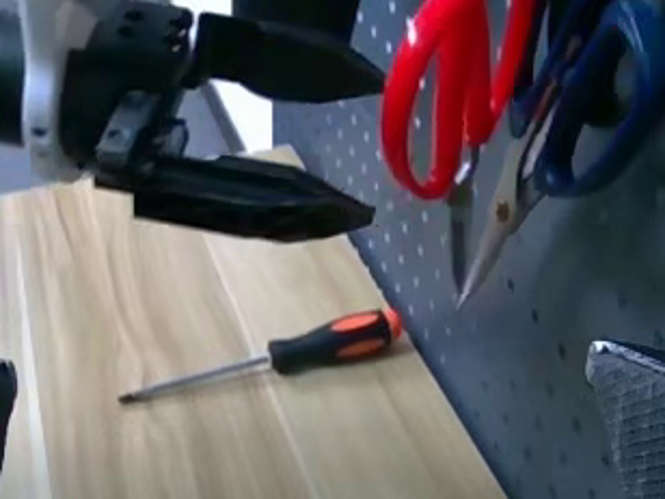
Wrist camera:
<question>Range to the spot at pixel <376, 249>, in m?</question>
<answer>0.596</answer>
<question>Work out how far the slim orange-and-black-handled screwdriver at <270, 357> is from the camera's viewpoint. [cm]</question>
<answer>51.7</answer>
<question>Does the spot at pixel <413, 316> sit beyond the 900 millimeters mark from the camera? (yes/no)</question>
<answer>No.</answer>
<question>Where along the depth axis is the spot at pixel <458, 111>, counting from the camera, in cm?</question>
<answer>29.3</answer>
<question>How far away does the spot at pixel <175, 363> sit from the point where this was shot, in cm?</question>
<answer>52.0</answer>
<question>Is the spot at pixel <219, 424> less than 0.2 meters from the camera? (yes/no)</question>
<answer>No.</answer>
